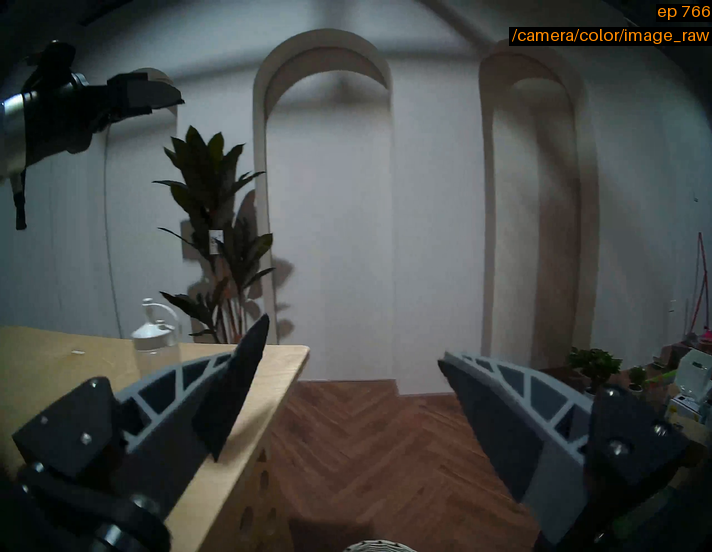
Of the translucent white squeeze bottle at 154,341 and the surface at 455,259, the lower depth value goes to the translucent white squeeze bottle at 154,341.
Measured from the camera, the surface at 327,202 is one hundred seventy centimetres away.
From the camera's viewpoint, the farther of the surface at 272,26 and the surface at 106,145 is the surface at 106,145.
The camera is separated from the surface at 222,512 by twenty centimetres.
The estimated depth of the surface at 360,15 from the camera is one hundred thirty-five centimetres.
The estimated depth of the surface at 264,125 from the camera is one hundred sixty-three centimetres.
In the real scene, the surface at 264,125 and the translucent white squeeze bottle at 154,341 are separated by one hundred seventy-four centimetres, point to point.
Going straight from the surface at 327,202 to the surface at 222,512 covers one hundred sixty-five centimetres.
